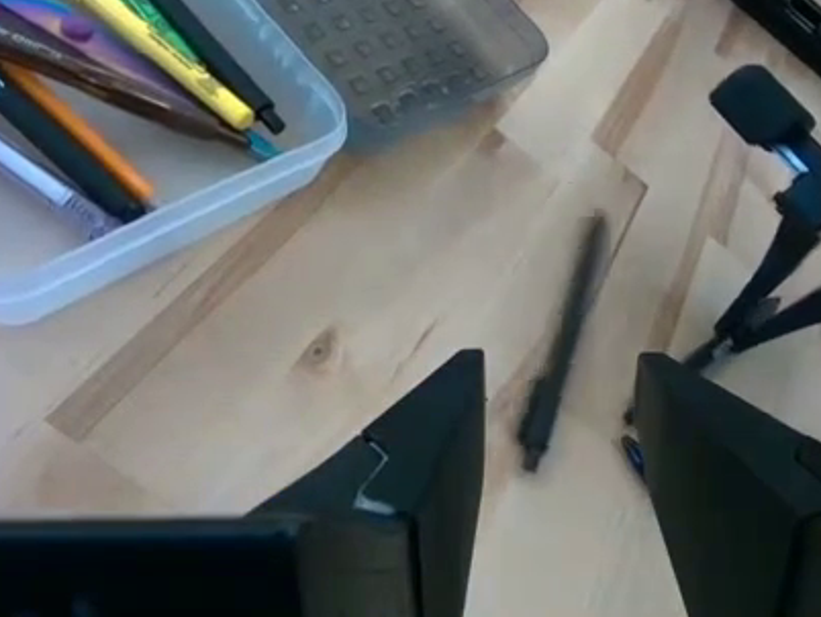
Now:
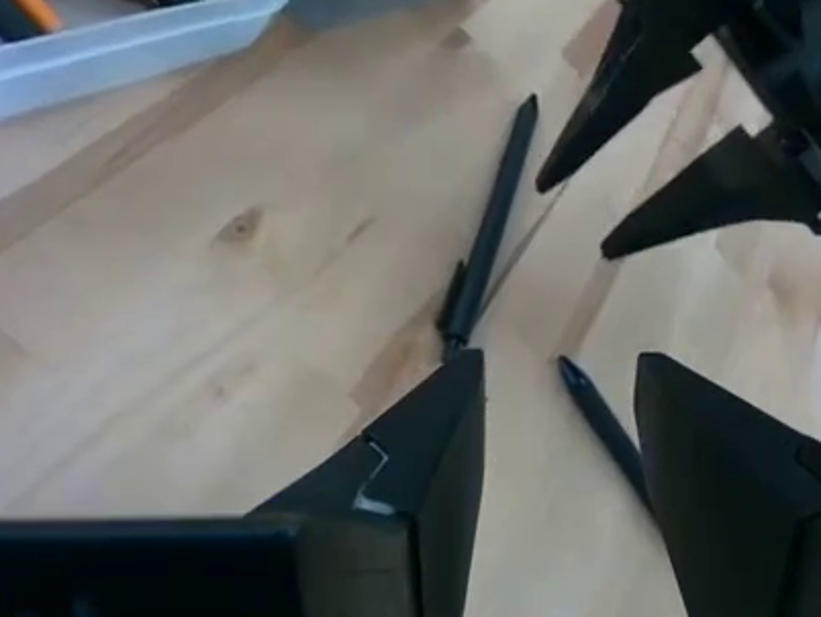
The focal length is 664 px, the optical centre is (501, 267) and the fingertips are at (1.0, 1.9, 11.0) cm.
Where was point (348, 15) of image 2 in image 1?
[394, 141]
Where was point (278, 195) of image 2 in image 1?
[348, 315]
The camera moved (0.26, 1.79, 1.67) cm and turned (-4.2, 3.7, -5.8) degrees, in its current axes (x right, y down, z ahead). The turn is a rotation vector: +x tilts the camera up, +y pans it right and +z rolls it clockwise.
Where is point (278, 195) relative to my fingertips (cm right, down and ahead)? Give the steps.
In image 1: (348, 315)
Lens distortion: small
With the camera's turn undone = (348, 315) rotated by (4.2, -3.7, 5.8) degrees = (301, 249)
Shift in y = 249 - 195 = 54 px
Pixels from centre = 249 - 267 = -18 px
Depth = (focal length * move down - pixels from centre * move ahead) / shift = (664 * 1.79 - (-18) * 1.67) / 54 = (1188.56 - (-30.06)) / 54 = 1218.62 / 54 = 22.6 cm
Right of the camera = (x - centre x) * depth / focal length = (278 - 501) * 22.6 / 664 = -7.6 cm
Down from the camera = (y - centre y) * depth / focal length = (195 - 267) * 22.6 / 664 = -2.5 cm
Offset = (right, down, depth) - fingertips = (-7.6, -2.5, 22.6) - (1.0, 1.9, 11.0) = (-8.6, -4.4, 11.6) cm
Would closing now pinch that exact spot? no
